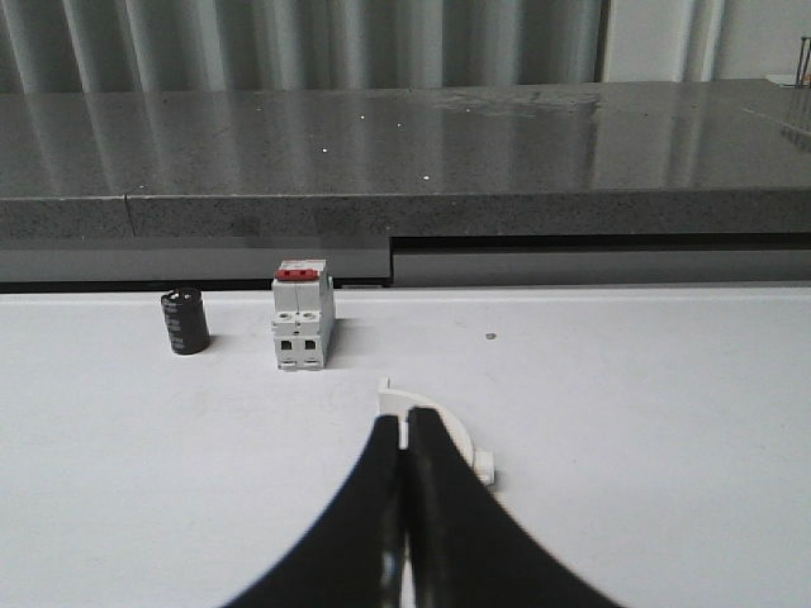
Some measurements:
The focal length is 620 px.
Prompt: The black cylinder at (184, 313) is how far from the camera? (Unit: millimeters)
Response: 481 mm.

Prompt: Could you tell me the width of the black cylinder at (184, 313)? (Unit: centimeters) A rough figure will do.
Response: 3 cm.

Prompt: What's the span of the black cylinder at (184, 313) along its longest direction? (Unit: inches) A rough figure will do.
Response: 2 in.

